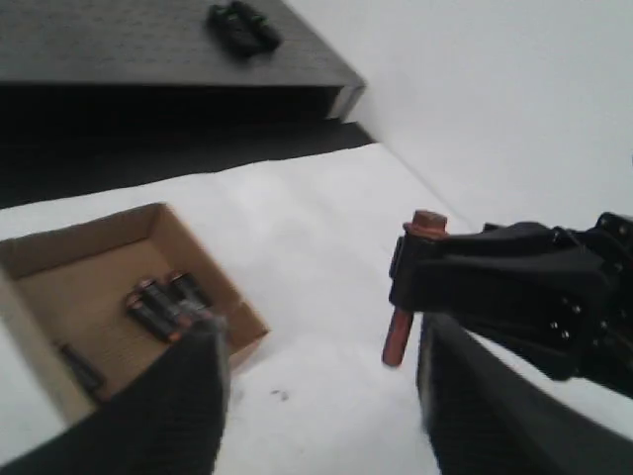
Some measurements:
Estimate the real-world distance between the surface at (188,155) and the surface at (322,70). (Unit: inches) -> 12 inches
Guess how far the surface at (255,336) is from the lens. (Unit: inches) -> 16 inches
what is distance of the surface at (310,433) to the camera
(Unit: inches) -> 16 inches
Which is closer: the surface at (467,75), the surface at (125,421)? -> the surface at (125,421)
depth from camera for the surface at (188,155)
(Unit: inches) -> 23 inches
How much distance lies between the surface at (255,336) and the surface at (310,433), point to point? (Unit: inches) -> 4 inches
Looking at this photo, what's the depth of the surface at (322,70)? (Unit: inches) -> 30 inches
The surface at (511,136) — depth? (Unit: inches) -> 27 inches
